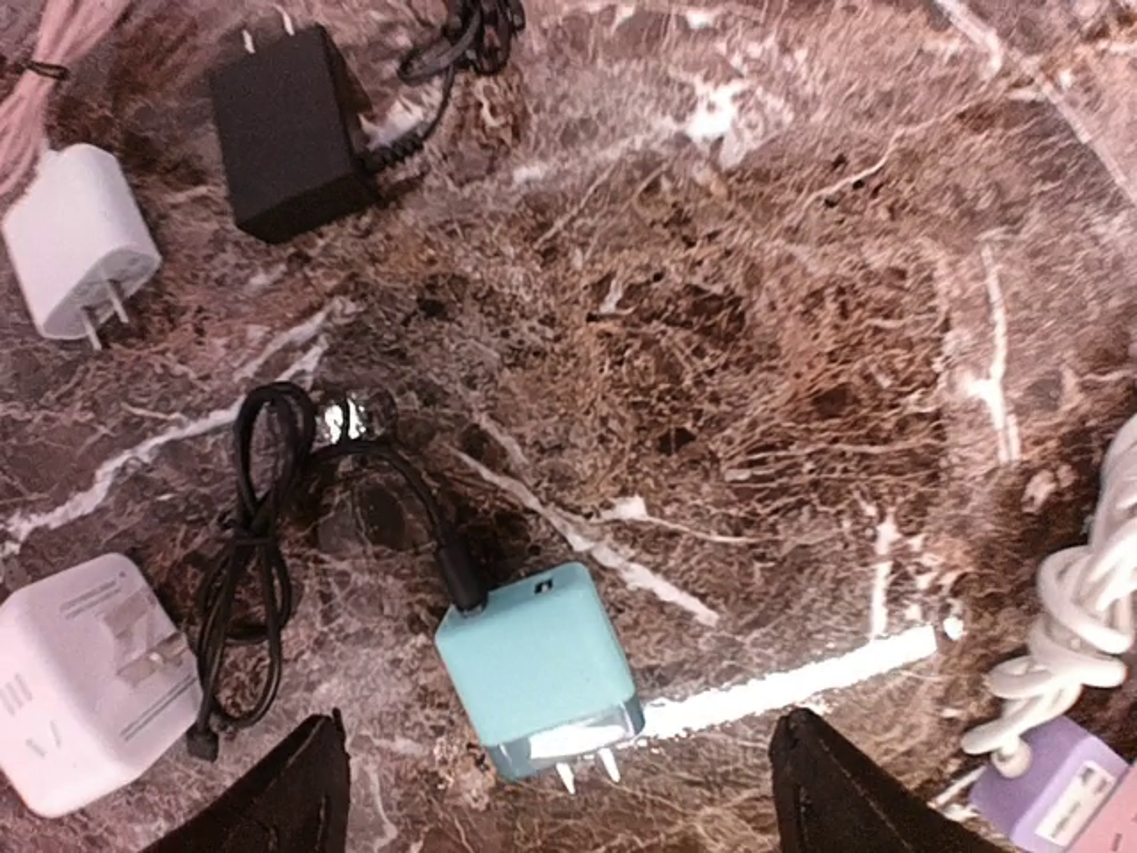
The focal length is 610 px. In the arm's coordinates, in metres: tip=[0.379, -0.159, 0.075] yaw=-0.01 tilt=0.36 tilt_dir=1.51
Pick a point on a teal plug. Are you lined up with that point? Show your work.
Teal plug: at (539, 670)
Going straight down, the gripper lands at: (563, 651)
Gap right in the picture ~ -0.006 m
Gap up in the picture ~ -0.005 m
Picture right, in the arm's axes = (cos(yaw), sin(yaw)) = (cos(-0.01), sin(-0.01)) = (1.000, -0.010)
Picture up, in the arm's axes = (-sin(yaw), cos(yaw)) = (0.010, 1.000)
Move = gap right * picture right + gap up * picture up = -0.006 * (1.000, -0.010) + (-0.005) * (0.010, 1.000) = (-0.006, -0.005) m
New position = tip + move = (0.379, -0.159) + (-0.006, -0.005) = (0.373, -0.164) m
Length of the move = sqrt((-0.006)**2 + (-0.005)**2) = 0.008 m
Lined up (within 0.02 m)? 0.008 < 0.02, so yes
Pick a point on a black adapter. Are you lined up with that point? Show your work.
Black adapter: at (294, 141)
Going straight down, the gripper lands at: (563, 651)
Gap right in the picture ~ -0.062 m
Gap up in the picture ~ 0.122 m
Picture right, in the arm's axes = (cos(yaw), sin(yaw)) = (cos(-0.01), sin(-0.01)) = (1.000, -0.010)
Picture up, in the arm's axes = (-sin(yaw), cos(yaw)) = (0.010, 1.000)
Move = gap right * picture right + gap up * picture up = -0.062 * (1.000, -0.010) + 0.122 * (0.010, 1.000) = (-0.061, 0.123) m
New position = tip + move = (0.379, -0.159) + (-0.061, 0.123) = (0.318, -0.036) m
Length of the move = sqrt((-0.061)**2 + 0.123**2) = 0.137 m
Lined up (within 0.02 m)? 0.137 >= 0.02, so no
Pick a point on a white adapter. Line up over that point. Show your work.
White adapter: at (100, 688)
Going straight down, the gripper lands at: (563, 651)
Gap right in the picture ~ -0.118 m
Gap up in the picture ~ -0.011 m
Picture right, in the arm's axes = (cos(yaw), sin(yaw)) = (cos(-0.01), sin(-0.01)) = (1.000, -0.010)
Picture up, in the arm's axes = (-sin(yaw), cos(yaw)) = (0.010, 1.000)
Move = gap right * picture right + gap up * picture up = -0.118 * (1.000, -0.010) + (-0.011) * (0.010, 1.000) = (-0.118, -0.010) m
New position = tip + move = (0.379, -0.159) + (-0.118, -0.010) = (0.261, -0.169) m
Length of the move = sqrt((-0.118)**2 + (-0.010)**2) = 0.118 m
Lined up before the move (within 0.02 m)? 0.118 >= 0.02, so no
